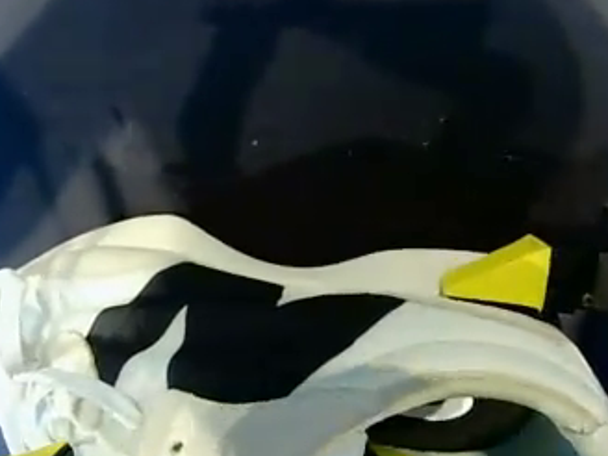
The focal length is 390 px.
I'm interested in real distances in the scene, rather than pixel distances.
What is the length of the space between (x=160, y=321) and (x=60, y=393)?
0.04m

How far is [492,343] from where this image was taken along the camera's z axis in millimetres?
95

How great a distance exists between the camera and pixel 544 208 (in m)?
0.15

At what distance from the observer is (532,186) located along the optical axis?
0.15m

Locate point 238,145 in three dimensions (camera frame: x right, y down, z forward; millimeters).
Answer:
(-26, -34, 158)

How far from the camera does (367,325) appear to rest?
0.336ft

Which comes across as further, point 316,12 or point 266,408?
point 316,12

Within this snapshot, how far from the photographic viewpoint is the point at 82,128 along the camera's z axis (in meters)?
0.16

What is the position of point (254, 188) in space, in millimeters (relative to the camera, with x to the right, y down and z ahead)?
(-20, -17, 161)

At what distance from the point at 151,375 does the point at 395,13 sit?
0.528 ft

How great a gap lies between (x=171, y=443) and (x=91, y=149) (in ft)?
0.46

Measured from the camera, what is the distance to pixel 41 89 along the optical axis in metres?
0.16

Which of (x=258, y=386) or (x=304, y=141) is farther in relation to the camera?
(x=304, y=141)

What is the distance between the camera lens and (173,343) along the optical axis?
10.2 cm

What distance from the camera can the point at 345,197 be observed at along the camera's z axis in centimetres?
16.0

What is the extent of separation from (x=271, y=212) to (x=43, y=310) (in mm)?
98

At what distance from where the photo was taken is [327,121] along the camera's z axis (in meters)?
0.15

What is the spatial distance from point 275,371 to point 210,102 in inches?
4.47

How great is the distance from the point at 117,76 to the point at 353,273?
132 millimetres

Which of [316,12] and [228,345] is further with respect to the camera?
[316,12]

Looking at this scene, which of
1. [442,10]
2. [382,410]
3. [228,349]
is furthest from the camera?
[442,10]

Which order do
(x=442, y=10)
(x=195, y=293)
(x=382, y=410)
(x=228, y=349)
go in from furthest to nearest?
(x=442, y=10) > (x=195, y=293) > (x=228, y=349) > (x=382, y=410)

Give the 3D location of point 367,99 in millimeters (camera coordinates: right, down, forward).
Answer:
(27, -52, 151)
